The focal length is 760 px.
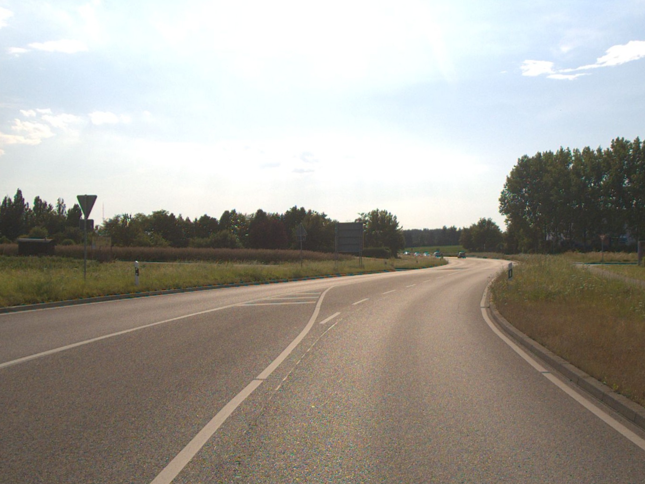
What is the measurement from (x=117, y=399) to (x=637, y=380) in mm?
5424

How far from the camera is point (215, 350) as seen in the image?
11.6 metres

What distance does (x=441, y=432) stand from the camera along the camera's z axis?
650 cm

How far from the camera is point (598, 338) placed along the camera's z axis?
11767mm

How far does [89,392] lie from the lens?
8146 millimetres

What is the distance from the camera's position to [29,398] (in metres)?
7.75

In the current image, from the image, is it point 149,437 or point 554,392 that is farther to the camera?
point 554,392

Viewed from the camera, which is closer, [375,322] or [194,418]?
[194,418]

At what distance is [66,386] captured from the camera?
8.34 m

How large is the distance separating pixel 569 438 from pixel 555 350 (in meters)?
4.79

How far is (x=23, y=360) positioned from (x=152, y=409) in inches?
149

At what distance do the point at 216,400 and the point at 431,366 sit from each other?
3559mm

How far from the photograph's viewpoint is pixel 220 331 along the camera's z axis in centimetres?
1422

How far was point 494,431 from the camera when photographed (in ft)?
21.8

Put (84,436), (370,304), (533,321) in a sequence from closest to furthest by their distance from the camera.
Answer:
(84,436) → (533,321) → (370,304)

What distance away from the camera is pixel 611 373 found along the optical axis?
28.1 ft

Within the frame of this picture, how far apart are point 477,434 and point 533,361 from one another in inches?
187

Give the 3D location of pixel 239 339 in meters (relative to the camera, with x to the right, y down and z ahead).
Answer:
(-1.42, 1.60, 13.11)

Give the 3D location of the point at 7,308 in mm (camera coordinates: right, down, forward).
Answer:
(-7337, 1478, 17919)

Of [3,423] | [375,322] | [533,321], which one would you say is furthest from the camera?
[375,322]

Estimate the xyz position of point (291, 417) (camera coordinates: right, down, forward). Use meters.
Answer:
(-0.28, 1.55, 7.07)

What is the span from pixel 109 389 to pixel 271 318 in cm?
909

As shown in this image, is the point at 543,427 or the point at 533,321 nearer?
the point at 543,427
